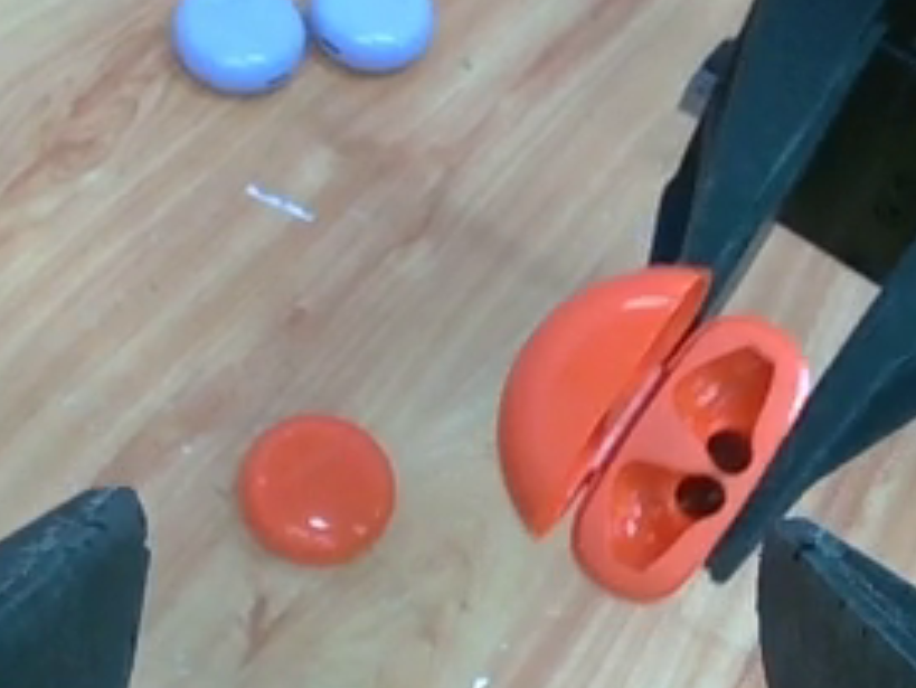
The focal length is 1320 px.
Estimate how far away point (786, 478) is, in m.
0.21
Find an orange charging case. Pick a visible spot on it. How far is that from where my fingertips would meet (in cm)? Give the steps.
Where the fingertips would meet: at (440, 531), depth ≈ 14.9 cm
Orange charging case: at (645, 421), depth ≈ 19.6 cm
Ahead = object depth - fingertip depth = 19.6 - 14.9 = 4.7 cm
Right of the fingertips ≈ 3.0 cm
Down from the fingertips ≈ -1.0 cm
Total distance = √(ahead² + right² + down²) = √(4.7² + 3.0² + (-1.0)²) = 5.7 cm
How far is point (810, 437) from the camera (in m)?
0.21
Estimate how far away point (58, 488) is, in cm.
40.8
